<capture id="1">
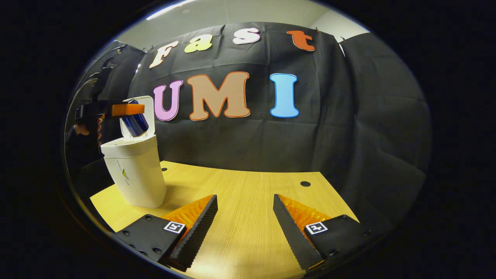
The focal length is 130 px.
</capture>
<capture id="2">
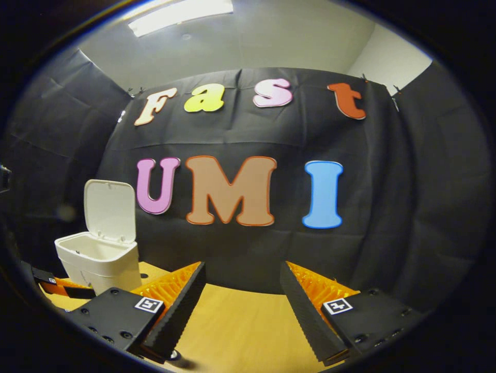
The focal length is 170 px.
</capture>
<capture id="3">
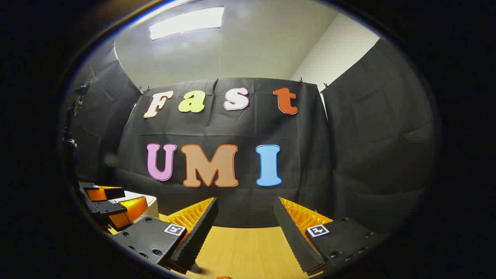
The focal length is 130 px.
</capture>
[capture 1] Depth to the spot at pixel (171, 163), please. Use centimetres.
78.8
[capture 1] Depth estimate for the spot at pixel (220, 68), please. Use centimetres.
57.6
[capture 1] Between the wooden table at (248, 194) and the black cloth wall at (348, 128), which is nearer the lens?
wooden table
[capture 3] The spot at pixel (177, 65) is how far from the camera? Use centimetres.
169.2
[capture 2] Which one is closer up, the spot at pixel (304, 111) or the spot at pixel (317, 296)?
spot at pixel (317, 296)
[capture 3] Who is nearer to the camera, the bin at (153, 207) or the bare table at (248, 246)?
bin
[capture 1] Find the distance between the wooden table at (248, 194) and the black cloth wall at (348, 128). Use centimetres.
74.2
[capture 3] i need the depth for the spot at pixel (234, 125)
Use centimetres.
83.6
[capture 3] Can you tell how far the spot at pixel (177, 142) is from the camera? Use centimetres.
77.6
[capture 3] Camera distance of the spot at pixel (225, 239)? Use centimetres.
49.6
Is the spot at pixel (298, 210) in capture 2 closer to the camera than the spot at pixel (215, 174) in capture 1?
Yes.
